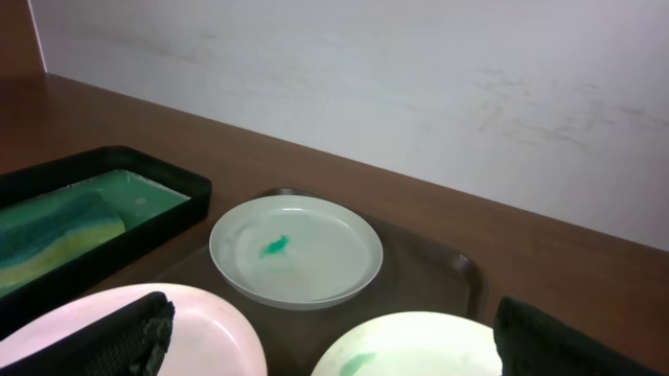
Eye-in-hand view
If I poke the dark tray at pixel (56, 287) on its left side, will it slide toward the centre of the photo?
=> yes
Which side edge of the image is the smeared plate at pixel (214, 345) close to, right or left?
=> left
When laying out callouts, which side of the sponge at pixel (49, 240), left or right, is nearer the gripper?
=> right
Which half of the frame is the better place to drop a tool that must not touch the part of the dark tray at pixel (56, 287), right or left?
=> right
